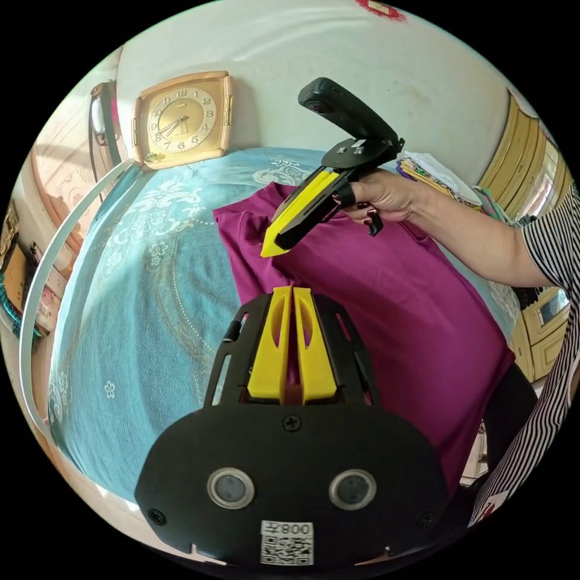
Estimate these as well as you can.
Input: Of the point at (369, 270) and the point at (166, 374), which is a longer way from the camera?
Output: The point at (369, 270).
Input: Of the point at (251, 388) and the point at (145, 259), which is a longer way from the camera?
Output: The point at (145, 259).
Input: Of the point at (179, 217) and the point at (433, 379), which is a longer way from the camera?
Output: The point at (179, 217).
Input: Give the 3D distance separating the point at (145, 259) and the point at (166, 374). Use cm.
Output: 21.3 cm.
Input: Judging from the image, how far is the point at (369, 270) from the point at (179, 217)? Use cm.
Output: 40.9 cm.
Input: Is the point at (199, 229) more than 60 cm from where the picture was taken? Write 1 for yes and 0 for no.
Output: 0
